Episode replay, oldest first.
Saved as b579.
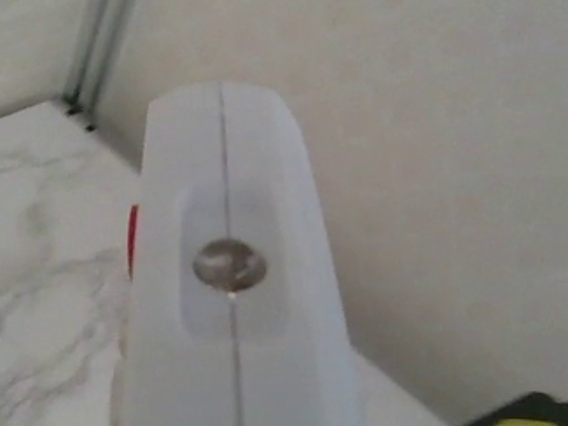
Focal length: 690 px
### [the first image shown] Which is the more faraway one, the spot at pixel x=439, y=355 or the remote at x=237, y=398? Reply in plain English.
I think the spot at pixel x=439, y=355.

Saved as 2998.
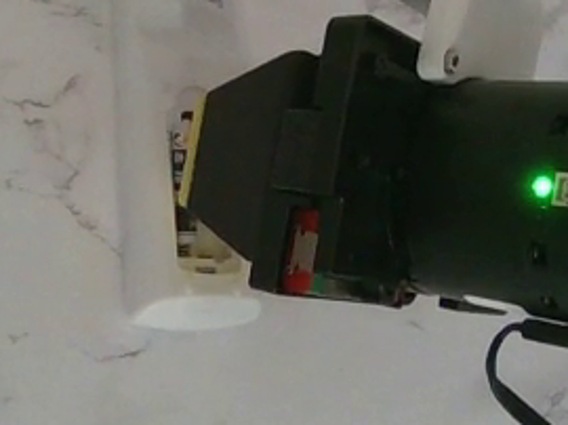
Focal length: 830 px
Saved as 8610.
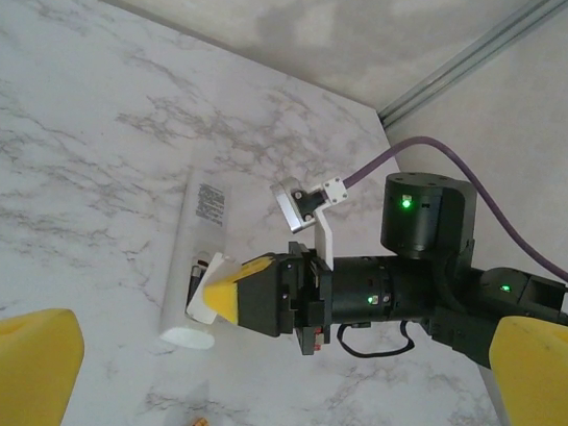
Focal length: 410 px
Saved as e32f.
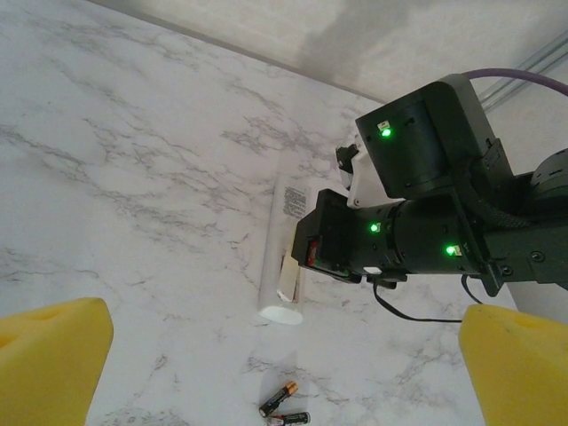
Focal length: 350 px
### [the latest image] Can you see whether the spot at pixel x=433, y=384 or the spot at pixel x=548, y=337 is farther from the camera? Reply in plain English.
The spot at pixel x=433, y=384 is farther.

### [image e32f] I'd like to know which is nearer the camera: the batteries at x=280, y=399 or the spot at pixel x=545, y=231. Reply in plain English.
I'd say the spot at pixel x=545, y=231.

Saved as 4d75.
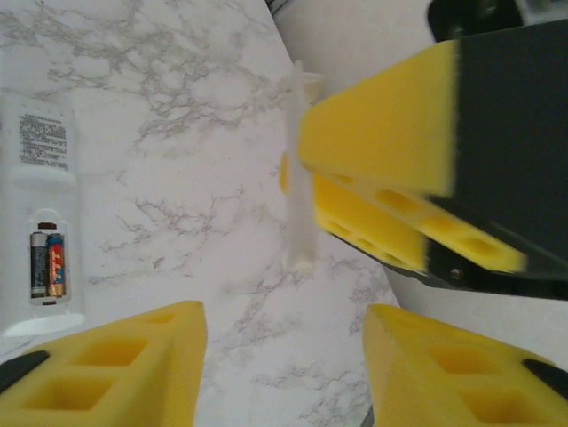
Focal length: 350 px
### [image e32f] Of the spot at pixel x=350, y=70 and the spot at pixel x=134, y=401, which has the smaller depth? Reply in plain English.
The spot at pixel x=134, y=401 is nearer.

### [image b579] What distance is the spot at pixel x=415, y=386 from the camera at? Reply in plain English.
Depth: 68.5 cm.

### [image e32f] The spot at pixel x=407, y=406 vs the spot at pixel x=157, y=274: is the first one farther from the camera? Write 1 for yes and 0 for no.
1

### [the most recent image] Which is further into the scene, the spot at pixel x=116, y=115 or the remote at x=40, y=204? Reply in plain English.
the spot at pixel x=116, y=115

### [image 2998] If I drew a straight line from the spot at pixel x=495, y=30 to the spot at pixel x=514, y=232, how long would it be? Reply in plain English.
Roughly 6.1 cm in a straight line.

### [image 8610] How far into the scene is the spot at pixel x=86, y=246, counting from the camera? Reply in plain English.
34.0 cm, roughly.

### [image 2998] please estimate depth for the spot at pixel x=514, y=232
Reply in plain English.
It's 18.5 cm away.

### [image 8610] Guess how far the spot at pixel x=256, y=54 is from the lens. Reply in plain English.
The spot at pixel x=256, y=54 sits about 64.0 cm away.

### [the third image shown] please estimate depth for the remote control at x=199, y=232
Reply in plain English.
The depth is 39.6 cm.

